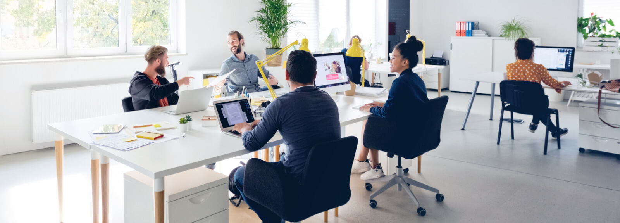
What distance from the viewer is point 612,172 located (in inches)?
167

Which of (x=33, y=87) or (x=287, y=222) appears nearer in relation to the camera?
(x=287, y=222)

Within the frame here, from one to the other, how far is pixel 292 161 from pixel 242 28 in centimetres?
439

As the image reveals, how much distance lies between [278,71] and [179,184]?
13.6ft

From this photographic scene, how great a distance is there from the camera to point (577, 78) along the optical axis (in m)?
5.18

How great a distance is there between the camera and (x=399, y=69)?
10.9 ft

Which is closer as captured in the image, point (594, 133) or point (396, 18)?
point (594, 133)

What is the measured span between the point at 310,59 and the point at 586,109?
3.62 meters

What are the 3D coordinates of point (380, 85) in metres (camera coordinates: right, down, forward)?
(1.15, -0.43, 7.91)

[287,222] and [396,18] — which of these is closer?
[287,222]

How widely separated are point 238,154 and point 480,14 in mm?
7591

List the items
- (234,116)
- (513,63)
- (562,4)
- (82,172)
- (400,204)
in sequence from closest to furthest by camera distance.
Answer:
1. (234,116)
2. (400,204)
3. (82,172)
4. (513,63)
5. (562,4)

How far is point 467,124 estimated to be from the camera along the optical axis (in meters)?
6.23

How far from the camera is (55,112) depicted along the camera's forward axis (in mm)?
4852

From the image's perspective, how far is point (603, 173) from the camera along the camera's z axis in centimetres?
421

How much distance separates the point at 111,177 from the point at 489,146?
374 cm

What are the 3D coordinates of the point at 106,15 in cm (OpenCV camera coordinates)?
(-225, -106, 536)

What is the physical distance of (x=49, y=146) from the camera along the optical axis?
16.4 feet

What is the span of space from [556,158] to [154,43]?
458 cm

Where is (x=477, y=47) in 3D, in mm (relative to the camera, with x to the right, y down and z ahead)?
(2983, -1142, 8602)

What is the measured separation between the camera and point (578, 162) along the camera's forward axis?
4.51m

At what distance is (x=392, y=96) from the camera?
3.21m

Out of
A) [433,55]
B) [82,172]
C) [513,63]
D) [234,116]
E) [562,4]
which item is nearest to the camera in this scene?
[234,116]
